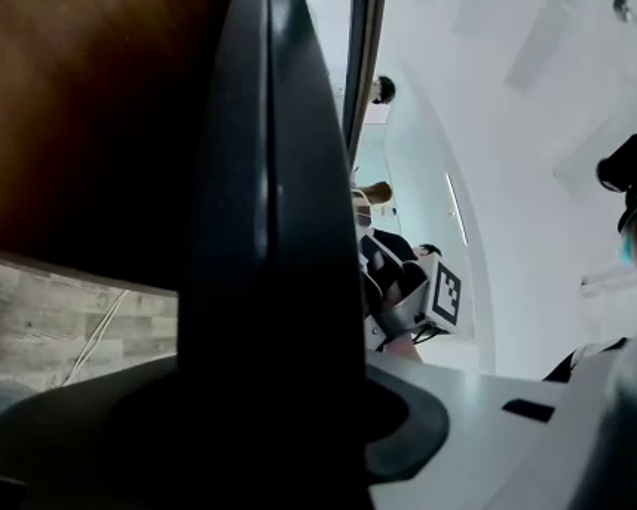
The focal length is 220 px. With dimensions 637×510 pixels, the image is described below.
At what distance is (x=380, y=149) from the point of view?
13.590 ft

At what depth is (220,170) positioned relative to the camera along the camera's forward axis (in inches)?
2.29

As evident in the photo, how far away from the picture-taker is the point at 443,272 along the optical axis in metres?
0.22

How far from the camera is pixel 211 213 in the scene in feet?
0.19

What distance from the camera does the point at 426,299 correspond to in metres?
0.20

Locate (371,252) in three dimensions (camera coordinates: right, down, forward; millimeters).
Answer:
(49, -2, 209)

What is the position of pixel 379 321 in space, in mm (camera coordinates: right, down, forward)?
(58, 63, 210)

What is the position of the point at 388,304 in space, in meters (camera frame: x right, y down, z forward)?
(0.066, 0.046, 0.211)

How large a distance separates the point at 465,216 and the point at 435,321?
7.435ft

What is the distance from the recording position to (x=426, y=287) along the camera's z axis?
0.21 metres

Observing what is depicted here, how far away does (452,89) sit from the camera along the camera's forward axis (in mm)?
2215

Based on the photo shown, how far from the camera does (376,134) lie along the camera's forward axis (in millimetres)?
4080

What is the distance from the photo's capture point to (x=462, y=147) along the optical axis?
2.03 meters
